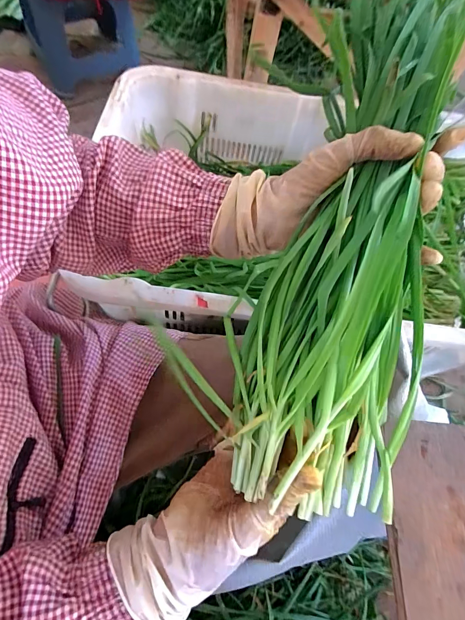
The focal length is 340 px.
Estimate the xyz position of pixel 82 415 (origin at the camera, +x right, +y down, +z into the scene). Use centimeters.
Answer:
(-15.0, 10.7, 32.8)

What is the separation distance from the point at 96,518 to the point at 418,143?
399 millimetres

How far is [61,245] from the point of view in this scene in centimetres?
28.7

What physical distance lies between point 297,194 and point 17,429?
0.291 meters

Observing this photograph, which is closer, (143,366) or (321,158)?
(321,158)

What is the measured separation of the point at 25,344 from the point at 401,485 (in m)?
0.361

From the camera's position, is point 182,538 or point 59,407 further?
point 59,407

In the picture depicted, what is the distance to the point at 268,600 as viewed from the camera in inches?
17.53

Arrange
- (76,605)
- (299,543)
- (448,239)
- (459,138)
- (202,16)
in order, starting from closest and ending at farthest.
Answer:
(76,605)
(459,138)
(299,543)
(448,239)
(202,16)

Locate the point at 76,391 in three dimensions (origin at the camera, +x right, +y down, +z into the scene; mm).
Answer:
(-158, 84, 332)

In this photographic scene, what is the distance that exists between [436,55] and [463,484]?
31.2 centimetres

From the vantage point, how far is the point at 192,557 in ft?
0.650

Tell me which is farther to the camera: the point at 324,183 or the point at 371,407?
the point at 324,183

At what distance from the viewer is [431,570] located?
0.234 m

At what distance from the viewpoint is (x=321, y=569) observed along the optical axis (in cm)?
49.5

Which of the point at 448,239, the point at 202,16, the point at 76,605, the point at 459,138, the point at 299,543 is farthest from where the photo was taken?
the point at 202,16

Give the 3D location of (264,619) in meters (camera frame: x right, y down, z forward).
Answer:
(0.040, 0.406, 0.429)

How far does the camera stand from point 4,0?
1.329 meters

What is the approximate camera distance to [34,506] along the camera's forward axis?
0.272m

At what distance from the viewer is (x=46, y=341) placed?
35.1cm

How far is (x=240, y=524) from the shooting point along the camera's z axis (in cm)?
19.6

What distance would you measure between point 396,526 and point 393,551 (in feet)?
0.056

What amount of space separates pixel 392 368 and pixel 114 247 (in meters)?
0.276
